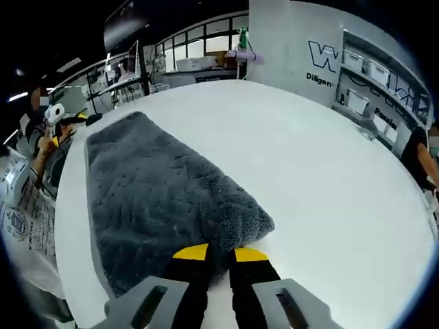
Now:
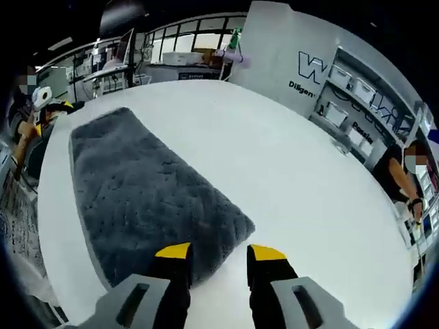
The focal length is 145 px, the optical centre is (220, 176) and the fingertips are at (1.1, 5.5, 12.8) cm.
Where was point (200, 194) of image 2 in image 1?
[212, 186]
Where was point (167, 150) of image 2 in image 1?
[180, 144]
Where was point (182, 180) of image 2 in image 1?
[192, 172]
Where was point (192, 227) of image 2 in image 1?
[201, 224]
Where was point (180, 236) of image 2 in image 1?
[194, 234]
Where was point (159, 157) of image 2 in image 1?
[171, 152]
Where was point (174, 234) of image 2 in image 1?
[187, 232]
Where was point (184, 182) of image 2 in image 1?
[195, 174]
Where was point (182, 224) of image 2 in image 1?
[194, 222]
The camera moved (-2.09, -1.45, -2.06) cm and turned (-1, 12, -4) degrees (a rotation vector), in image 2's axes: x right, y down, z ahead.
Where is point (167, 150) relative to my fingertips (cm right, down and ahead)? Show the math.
Match in image 1: (180, 144)
Lens distortion: small
With the camera's turn undone = (180, 144) rotated by (1, -12, 4) degrees = (147, 134)
Parallax in x = 147 - 167 = -20 px
Pixels from centre = 147 - 220 = -73 px
Depth = (focal length * move right - pixels from centre * move ahead) / parallax = (145 * (-2.09) - (-73) * (-2.06)) / (-20) = (-303.05 - 150.38) / (-20) = -453.43 / (-20) = 22.7 cm
Right of the camera: about -8.7 cm
Down from the camera: about -4.3 cm
Offset = (right, down, depth) - fingertips = (-8.7, -4.3, 22.7) - (1.1, 5.5, 12.8) = (-9.8, -9.8, 9.9) cm
Between the fingers? no
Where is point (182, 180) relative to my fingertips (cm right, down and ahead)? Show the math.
Match in image 1: (192, 172)
Lens distortion: small
With the camera's turn undone = (192, 172) rotated by (1, -12, 4) degrees = (159, 166)
Parallax in x = 159 - 182 = -23 px
Pixels from centre = 159 - 220 = -61 px
Depth = (focal length * move right - pixels from centre * move ahead) / parallax = (145 * (-2.09) - (-61) * (-2.06)) / (-23) = (-303.05 - 125.66) / (-23) = -428.71 / (-23) = 18.6 cm
Right of the camera = (x - centre x) * depth / focal length = (182 - 220) * 18.6 / 145 = -4.9 cm
Down from the camera = (y - centre y) * depth / focal length = (180 - 176) * 18.6 / 145 = 0.5 cm
Offset = (right, down, depth) - fingertips = (-4.9, 0.5, 18.6) - (1.1, 5.5, 12.8) = (-6.0, -5.0, 5.8) cm
Between the fingers? no
